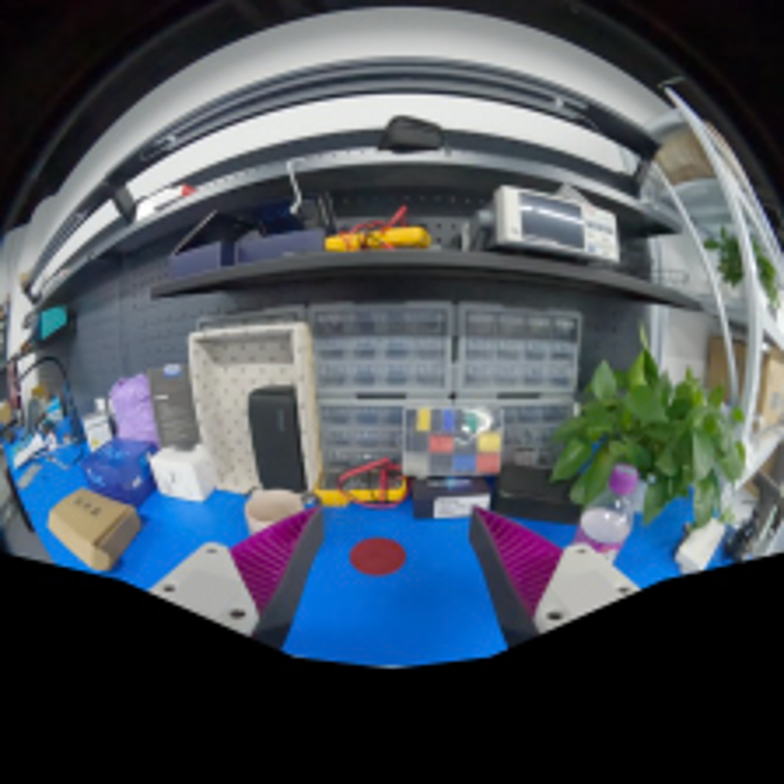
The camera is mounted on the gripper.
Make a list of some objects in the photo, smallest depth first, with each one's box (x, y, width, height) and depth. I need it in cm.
1. clear plastic bottle: [574, 466, 63, 98]; 21.0 cm
2. red round disc: [350, 539, 56, 39]; 42.7 cm
3. beige cup: [245, 490, 59, 46]; 44.6 cm
4. blue box: [168, 242, 66, 38]; 46.6 cm
5. blue box: [234, 228, 92, 38]; 50.2 cm
6. white box: [150, 444, 67, 56]; 51.2 cm
7. black power bank: [248, 385, 60, 109]; 53.4 cm
8. colorful compartment box: [402, 406, 102, 74]; 57.0 cm
9. beige pegboard bin: [189, 322, 133, 172]; 58.4 cm

